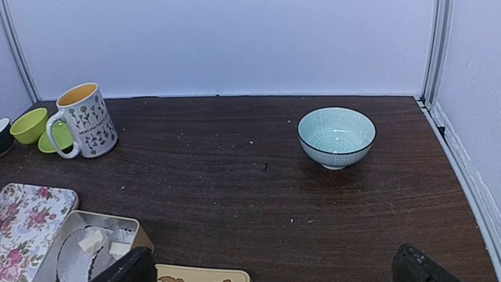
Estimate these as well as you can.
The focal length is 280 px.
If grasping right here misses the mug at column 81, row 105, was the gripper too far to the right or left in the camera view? right
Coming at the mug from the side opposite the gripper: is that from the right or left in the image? left
